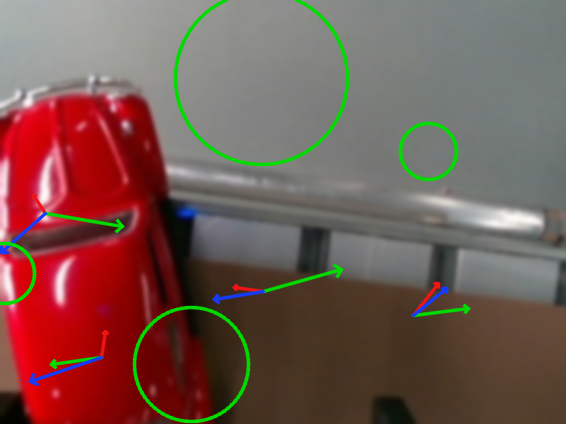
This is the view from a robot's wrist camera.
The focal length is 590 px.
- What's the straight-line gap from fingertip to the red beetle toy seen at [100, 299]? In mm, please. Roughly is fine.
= 55
